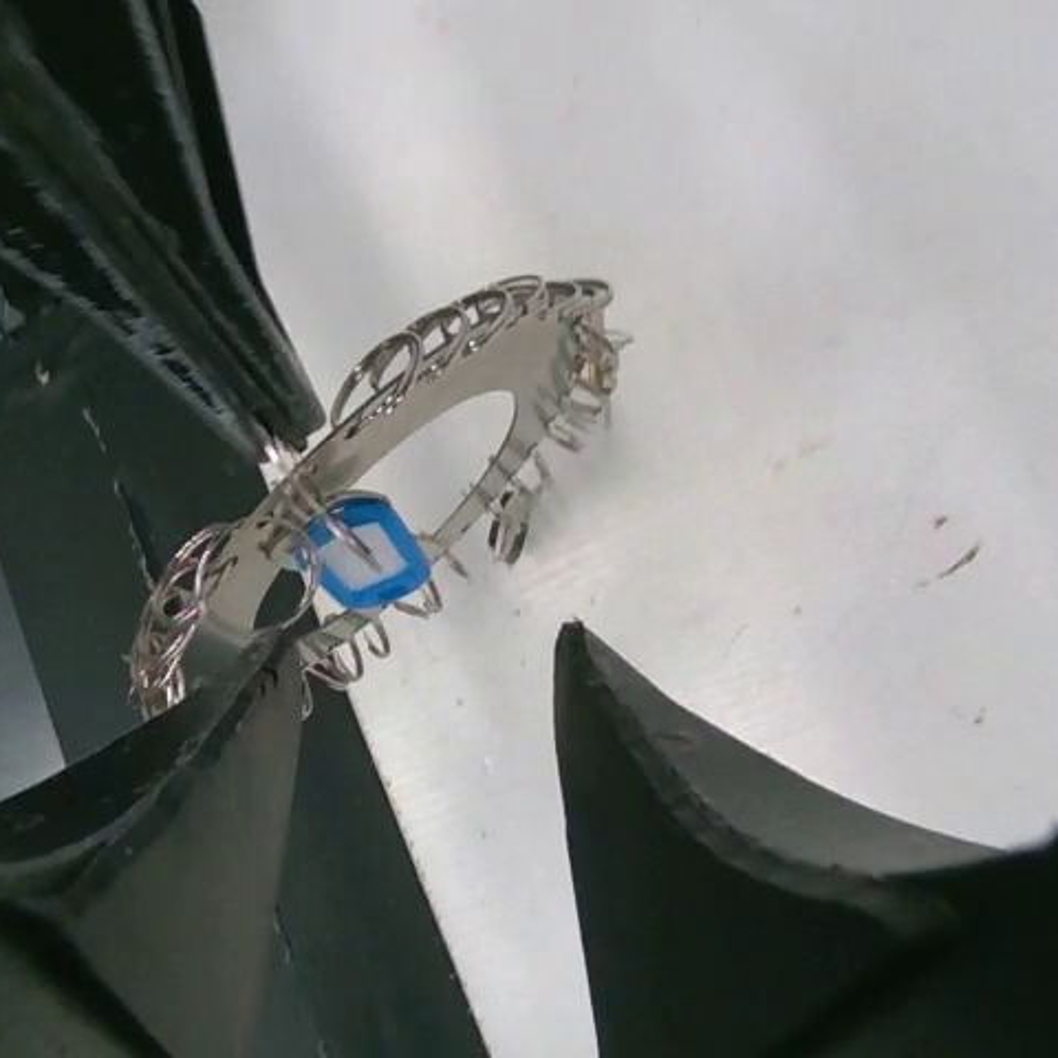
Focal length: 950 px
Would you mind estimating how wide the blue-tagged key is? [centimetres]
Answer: 2.2 centimeters
